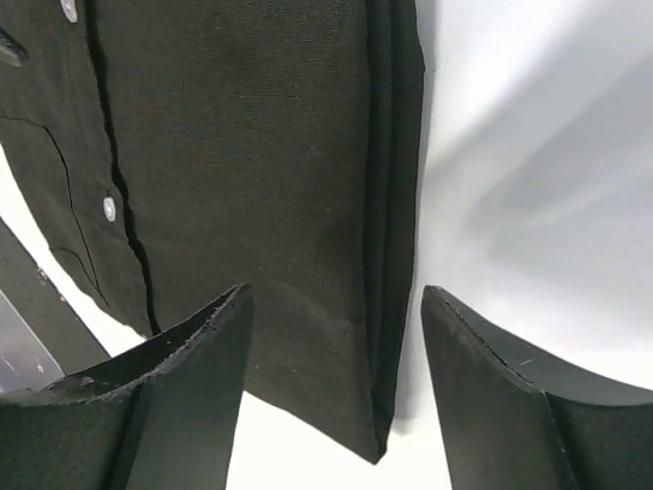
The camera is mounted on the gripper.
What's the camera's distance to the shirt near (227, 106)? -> 16.9 cm.
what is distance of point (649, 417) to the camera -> 4.3 cm.
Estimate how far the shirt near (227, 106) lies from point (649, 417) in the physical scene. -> 15.7 cm.
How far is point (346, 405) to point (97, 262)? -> 18.8 cm.
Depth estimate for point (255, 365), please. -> 23.9 cm.
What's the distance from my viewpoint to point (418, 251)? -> 17.9 cm.
